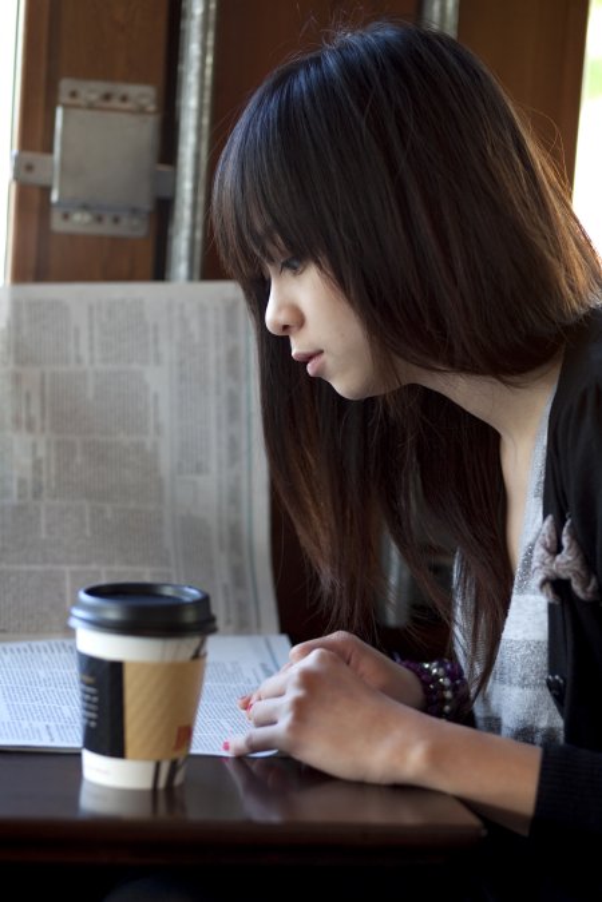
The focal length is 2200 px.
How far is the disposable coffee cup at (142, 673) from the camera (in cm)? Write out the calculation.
Edge pixels: (142, 582), (142, 790)
Actual span ≈ 12.7 cm
Span in the image = 790 − 582 = 208 px
Depth = focal length × actual span / span in the image = 2200 × 12.7 / 208 = 134.3 cm
